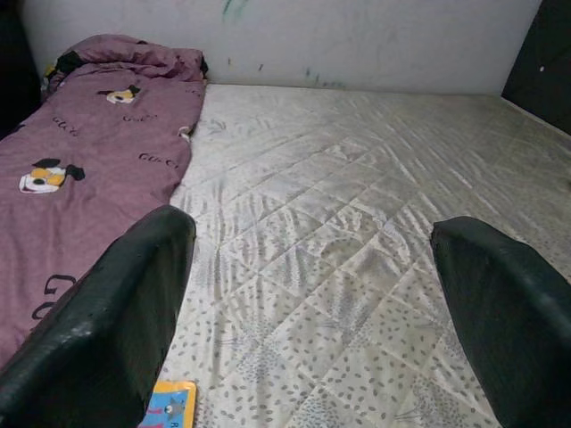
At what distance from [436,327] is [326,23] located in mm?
1158

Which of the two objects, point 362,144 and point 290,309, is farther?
point 362,144

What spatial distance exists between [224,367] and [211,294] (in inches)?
4.90

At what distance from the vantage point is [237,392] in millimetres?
440

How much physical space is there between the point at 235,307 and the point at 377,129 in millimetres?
812

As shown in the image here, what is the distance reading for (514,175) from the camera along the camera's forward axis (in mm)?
981

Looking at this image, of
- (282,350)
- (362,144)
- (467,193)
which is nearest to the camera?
(282,350)

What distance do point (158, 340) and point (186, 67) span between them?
130.2 cm

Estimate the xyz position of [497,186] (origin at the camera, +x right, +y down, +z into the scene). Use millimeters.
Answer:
(534, -59, 918)

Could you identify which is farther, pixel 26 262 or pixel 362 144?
pixel 362 144

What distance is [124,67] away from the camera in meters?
1.224

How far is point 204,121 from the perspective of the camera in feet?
3.557

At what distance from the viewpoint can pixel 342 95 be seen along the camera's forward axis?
1386mm

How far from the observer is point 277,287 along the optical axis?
0.582 meters

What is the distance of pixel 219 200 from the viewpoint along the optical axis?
0.764m

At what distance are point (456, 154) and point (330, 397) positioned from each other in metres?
0.842

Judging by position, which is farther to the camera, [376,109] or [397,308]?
[376,109]

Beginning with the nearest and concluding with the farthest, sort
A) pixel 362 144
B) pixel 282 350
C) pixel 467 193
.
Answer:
pixel 282 350, pixel 467 193, pixel 362 144

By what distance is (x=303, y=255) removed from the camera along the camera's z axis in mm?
647

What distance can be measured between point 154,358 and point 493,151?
48.69 inches

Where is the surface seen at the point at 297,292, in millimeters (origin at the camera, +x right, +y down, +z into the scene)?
(18, 132, 577)

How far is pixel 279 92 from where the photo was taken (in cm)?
134.6

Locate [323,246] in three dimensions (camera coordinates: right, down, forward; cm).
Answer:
(6.8, 6.8, 67.2)
